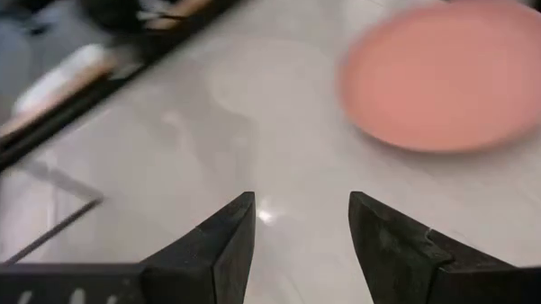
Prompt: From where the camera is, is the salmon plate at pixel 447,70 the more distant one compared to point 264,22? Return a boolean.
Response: False

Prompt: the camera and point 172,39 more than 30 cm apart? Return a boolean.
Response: True

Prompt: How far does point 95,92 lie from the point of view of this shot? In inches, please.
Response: 23.0 in

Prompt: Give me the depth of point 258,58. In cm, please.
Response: 46.3 cm

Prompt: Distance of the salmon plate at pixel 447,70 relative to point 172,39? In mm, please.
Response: 472 mm

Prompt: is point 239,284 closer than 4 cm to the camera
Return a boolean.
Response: False

